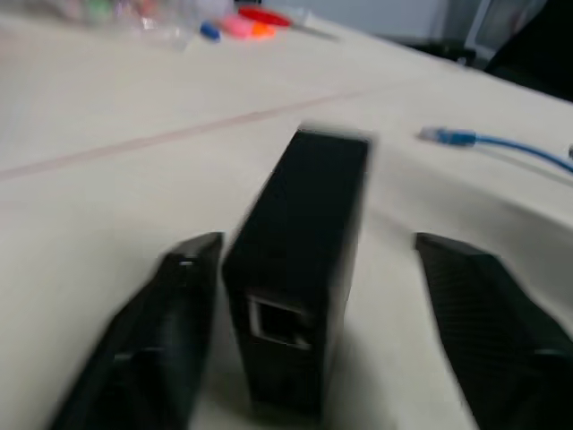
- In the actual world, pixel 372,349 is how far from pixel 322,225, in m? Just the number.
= 0.05
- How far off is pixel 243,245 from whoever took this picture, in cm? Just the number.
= 7
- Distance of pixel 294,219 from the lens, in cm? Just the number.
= 8
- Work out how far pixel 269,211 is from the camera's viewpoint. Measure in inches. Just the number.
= 3
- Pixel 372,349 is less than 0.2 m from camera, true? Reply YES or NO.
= YES.
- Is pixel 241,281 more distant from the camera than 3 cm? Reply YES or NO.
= YES.
